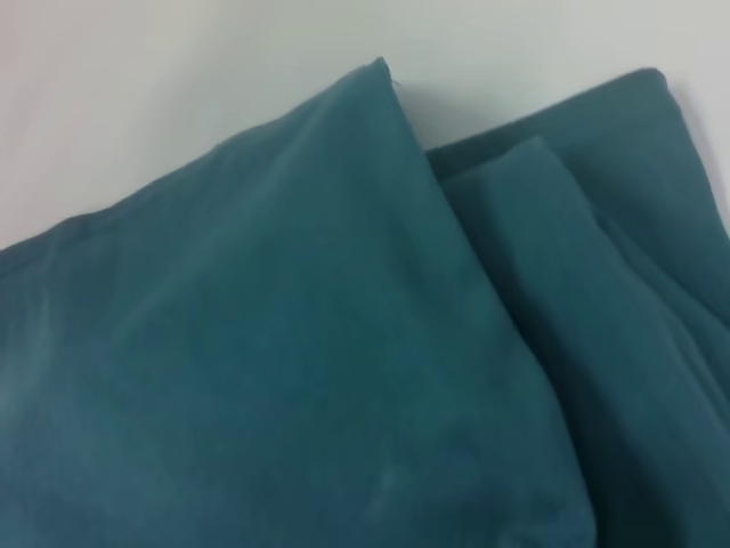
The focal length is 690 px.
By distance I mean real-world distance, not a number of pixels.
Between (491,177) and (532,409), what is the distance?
3.53 inches

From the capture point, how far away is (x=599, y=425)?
0.217m

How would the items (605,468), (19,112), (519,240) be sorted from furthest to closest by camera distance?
(19,112), (519,240), (605,468)

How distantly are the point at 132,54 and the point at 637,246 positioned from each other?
0.284 m

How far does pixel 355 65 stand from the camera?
1.046 feet

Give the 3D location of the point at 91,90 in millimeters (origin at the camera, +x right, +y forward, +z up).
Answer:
(-152, 377, 101)

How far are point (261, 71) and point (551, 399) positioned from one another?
212mm

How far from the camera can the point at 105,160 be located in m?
0.349

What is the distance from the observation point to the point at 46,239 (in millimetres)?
331

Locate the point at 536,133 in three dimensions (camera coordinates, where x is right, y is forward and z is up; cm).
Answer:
(6.4, 27.1, 5.6)

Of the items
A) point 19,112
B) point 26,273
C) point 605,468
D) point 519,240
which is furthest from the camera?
point 19,112

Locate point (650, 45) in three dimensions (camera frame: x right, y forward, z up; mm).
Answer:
(108, 270, 90)

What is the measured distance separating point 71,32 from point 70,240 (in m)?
0.154

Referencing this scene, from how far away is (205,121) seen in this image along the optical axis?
336mm

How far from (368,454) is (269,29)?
22.3 centimetres

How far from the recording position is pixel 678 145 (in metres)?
0.249

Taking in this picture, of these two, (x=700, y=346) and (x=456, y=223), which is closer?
(x=700, y=346)

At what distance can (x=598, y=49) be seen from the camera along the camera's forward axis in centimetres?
27.7

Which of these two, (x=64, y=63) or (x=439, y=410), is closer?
(x=439, y=410)

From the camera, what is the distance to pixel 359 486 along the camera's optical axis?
0.233 metres

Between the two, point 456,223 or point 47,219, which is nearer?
point 456,223

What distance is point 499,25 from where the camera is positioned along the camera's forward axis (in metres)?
0.300

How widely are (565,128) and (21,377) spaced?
0.817 feet
